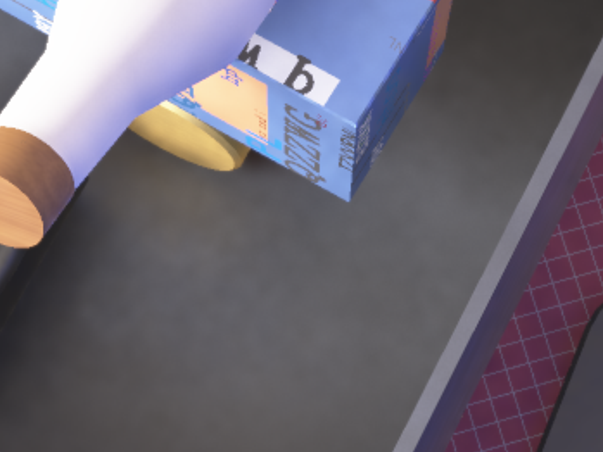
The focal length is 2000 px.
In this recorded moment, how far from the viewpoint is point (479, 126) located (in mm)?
777

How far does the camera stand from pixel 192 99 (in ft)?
2.28

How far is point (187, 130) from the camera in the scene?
2.397 ft

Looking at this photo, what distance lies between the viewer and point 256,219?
0.77 metres

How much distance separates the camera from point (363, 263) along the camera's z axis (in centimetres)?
76.3

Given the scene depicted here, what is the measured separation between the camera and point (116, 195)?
30.49 inches

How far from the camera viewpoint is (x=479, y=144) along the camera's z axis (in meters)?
0.78
